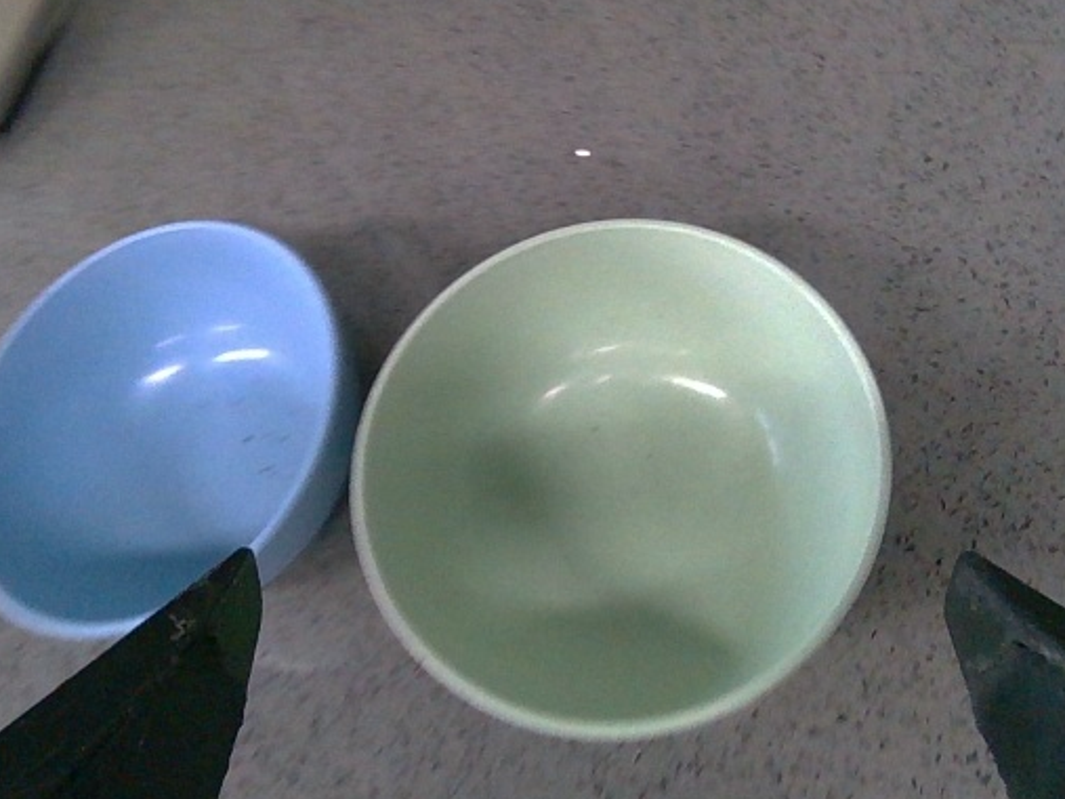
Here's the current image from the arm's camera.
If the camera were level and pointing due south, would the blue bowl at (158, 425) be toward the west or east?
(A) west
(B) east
B
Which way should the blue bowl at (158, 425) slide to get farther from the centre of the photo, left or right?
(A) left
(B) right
A
